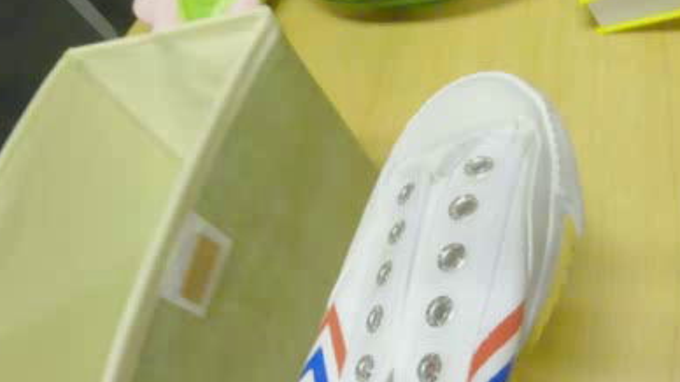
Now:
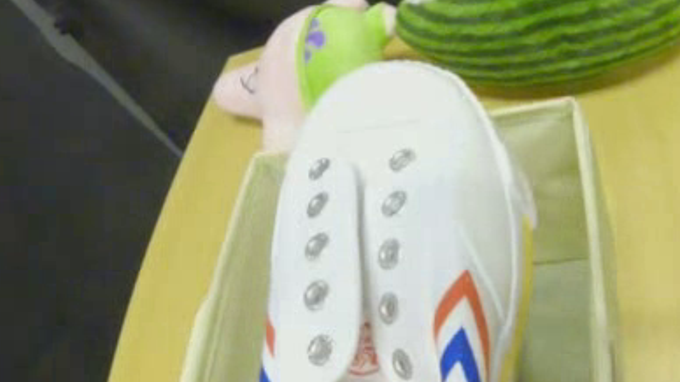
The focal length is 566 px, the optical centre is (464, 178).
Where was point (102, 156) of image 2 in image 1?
hidden
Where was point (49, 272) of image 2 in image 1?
out of view
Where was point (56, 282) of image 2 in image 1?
hidden
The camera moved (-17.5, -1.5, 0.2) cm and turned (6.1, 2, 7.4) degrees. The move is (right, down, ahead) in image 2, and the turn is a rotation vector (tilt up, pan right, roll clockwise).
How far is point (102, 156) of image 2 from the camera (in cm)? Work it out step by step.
Match in image 1: hidden, so can't triangulate
Depth ≈ 79.0 cm
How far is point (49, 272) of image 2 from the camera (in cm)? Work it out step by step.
Match in image 1: out of view, so can't triangulate
Depth ≈ 66.7 cm
